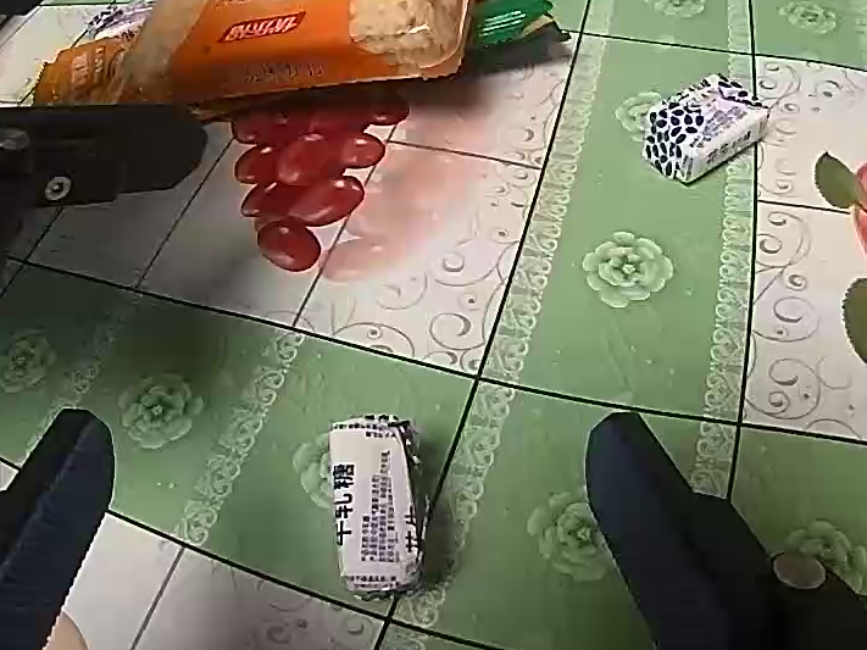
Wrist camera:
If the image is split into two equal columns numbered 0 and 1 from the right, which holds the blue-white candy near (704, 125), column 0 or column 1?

column 0

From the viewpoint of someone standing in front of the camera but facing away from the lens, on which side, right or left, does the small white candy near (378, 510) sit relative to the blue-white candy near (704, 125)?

left

